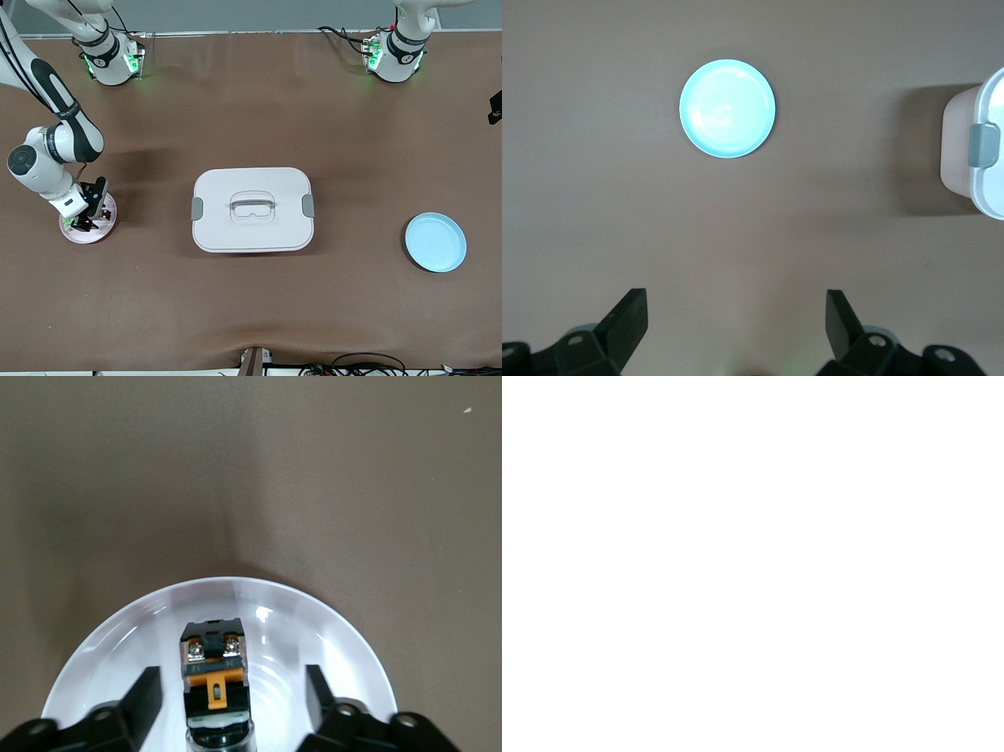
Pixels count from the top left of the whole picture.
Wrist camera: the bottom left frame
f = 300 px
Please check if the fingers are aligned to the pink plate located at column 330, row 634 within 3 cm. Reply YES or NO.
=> NO
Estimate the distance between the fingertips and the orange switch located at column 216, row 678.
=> About 32 mm from the orange switch located at column 216, row 678.
